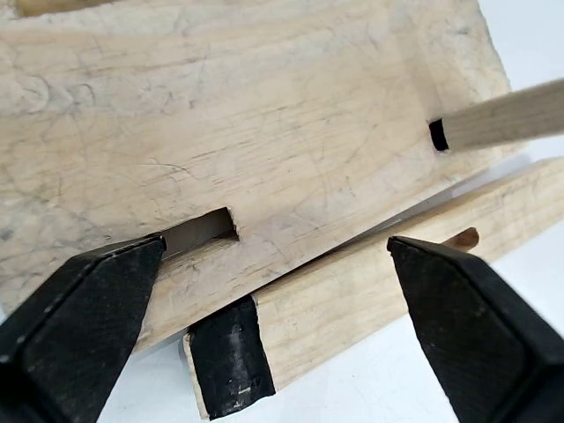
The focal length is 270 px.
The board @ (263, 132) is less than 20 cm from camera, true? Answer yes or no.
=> yes
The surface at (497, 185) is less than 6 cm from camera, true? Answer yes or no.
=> no
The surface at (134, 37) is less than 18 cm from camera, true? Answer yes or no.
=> yes
